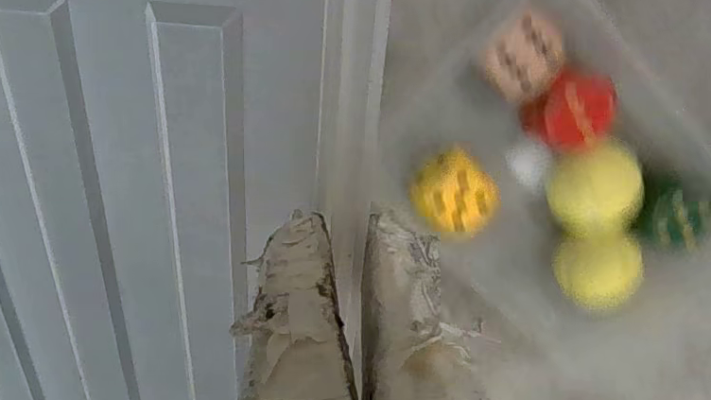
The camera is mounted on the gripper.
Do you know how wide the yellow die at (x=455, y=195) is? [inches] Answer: 2.4 inches
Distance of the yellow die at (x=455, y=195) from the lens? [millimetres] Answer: 435 millimetres
